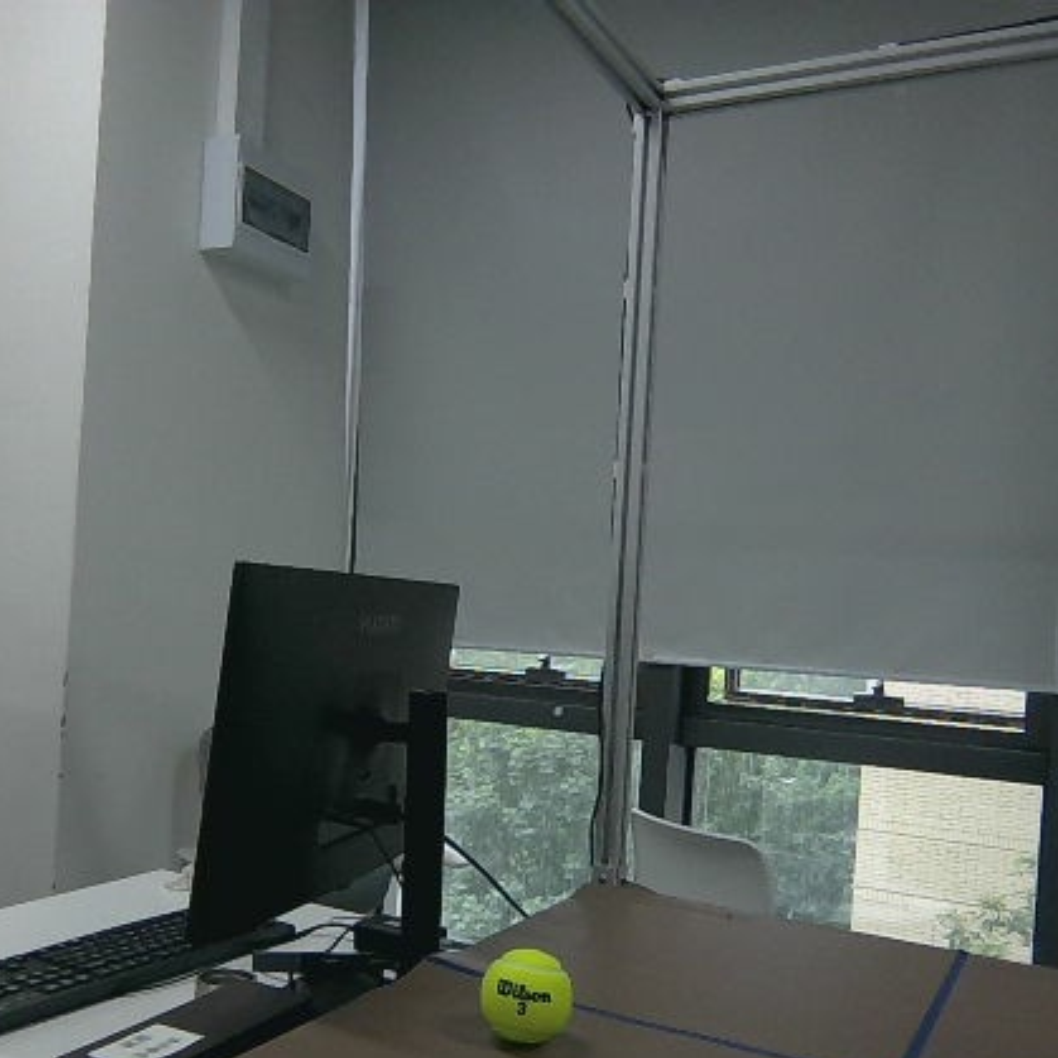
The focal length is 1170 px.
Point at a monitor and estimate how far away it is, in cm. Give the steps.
Position in the image: (326, 768)
Edge pixels: (316, 898), (353, 574)
Span in pixels = √((353 - 316)² + (898 - 574)²) = 326 px
Real span ≈ 31.2 cm
Depth = focal length · real span / span in pixels = 1170 · 31.2 / 326 = 112.0 cm
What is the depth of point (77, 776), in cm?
227.5
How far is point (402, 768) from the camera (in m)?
1.28
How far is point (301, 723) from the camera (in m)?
1.06
